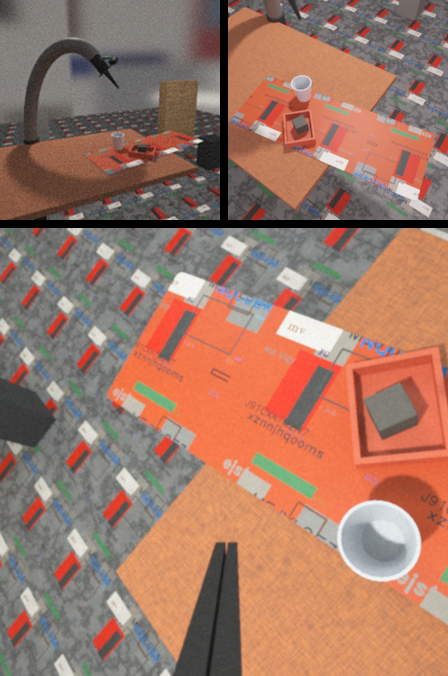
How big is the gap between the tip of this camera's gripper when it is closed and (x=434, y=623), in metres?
0.353

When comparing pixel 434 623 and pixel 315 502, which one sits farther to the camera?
pixel 315 502

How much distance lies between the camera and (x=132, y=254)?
2.067 m

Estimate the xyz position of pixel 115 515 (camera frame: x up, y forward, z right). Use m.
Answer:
(-0.288, 1.719, -0.491)

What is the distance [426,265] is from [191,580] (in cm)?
51.0

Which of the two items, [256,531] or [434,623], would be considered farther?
[256,531]

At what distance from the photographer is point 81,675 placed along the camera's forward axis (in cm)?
160.8

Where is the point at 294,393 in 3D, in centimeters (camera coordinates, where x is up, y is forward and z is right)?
(7.9, 50.1, 9.5)

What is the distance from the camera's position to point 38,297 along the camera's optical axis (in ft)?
7.744

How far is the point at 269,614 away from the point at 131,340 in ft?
5.691

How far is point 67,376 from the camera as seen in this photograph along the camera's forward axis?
6.813ft

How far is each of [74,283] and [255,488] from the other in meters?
2.219

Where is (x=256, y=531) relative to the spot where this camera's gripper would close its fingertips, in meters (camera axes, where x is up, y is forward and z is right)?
(-0.067, 0.348, 0.042)

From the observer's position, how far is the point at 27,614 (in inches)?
71.61

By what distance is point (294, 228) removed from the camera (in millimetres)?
1634

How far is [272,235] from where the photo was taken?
167.7 cm

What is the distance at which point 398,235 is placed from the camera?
1.599ft

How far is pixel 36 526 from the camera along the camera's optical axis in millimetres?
1926

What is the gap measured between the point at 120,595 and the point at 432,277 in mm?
1584

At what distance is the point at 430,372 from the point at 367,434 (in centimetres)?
10.0

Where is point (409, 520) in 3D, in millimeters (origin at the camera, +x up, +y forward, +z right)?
(-63, 336, 170)

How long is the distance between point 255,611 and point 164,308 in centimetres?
49.5
